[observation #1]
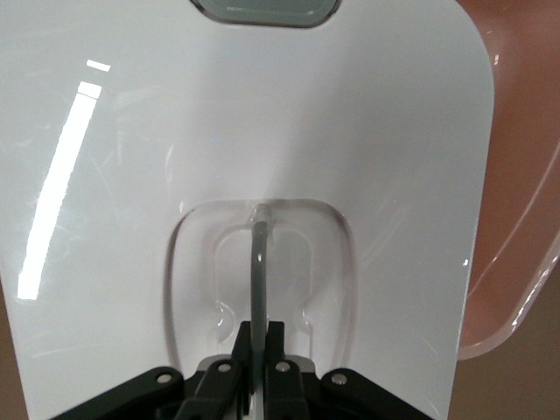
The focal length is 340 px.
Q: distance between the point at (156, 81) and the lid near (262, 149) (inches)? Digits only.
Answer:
2.3
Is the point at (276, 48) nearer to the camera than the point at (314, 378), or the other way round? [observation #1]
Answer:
point at (314, 378)
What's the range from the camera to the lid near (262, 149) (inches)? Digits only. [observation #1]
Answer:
6.9
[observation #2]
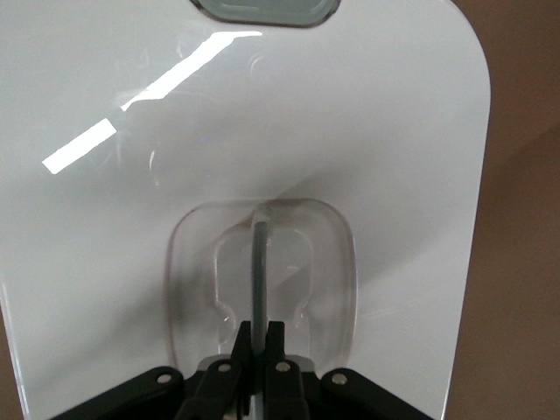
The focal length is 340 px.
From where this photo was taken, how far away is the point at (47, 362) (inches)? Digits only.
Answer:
9.5
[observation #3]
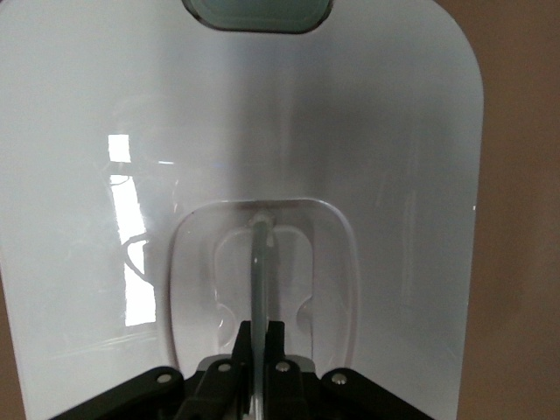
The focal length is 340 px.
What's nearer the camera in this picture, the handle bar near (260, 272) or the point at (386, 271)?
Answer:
handle bar near (260, 272)
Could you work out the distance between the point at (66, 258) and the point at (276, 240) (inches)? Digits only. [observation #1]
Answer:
4.4
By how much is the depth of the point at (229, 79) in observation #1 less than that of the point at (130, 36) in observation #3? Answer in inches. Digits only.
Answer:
1.1
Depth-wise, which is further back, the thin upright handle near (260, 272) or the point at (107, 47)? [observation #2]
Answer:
point at (107, 47)
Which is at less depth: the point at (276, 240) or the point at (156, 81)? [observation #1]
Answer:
point at (156, 81)
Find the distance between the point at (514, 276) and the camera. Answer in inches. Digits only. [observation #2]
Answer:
14.9
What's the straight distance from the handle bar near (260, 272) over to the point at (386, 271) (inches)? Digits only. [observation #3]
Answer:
3.9
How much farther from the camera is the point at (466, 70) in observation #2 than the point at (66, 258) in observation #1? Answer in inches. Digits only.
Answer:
3.0
